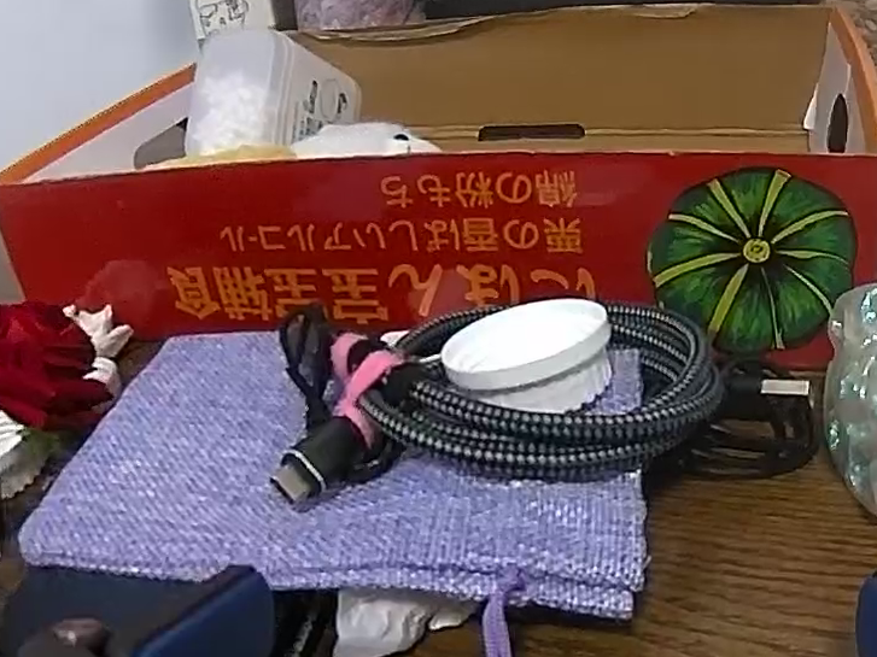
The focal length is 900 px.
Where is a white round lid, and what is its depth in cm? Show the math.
Position in the image: (528, 344)
Endpoints: (444, 367), (608, 320)
Size in pixels = sqrt((608 - 444)^2 + (367 - 320)^2) = 171 px
Actual size ≈ 4.0 cm
Distance from the camera = focal length * actual size / size in pixels = 900 * 4.0 / 171 = 21.1 cm
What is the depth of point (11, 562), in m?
0.219
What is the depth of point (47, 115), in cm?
89.2
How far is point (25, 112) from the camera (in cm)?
89.9
